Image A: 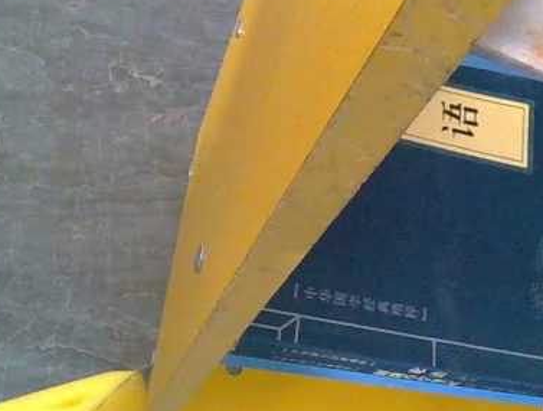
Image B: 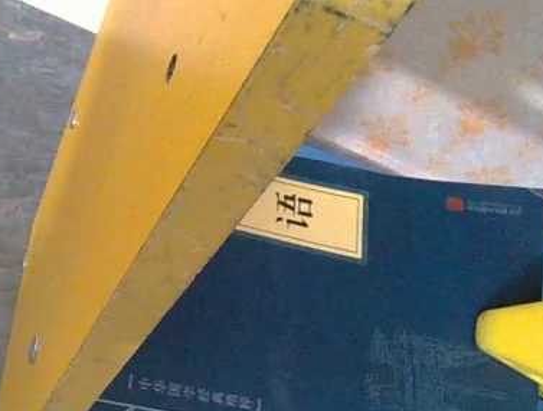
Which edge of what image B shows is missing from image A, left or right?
right
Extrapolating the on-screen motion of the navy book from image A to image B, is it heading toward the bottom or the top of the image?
the bottom
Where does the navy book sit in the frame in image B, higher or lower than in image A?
lower
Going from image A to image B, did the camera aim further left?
no
